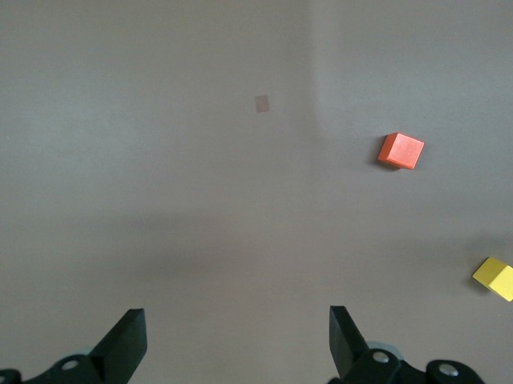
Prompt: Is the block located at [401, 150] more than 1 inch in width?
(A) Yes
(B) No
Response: A

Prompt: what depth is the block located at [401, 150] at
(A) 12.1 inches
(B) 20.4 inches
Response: B

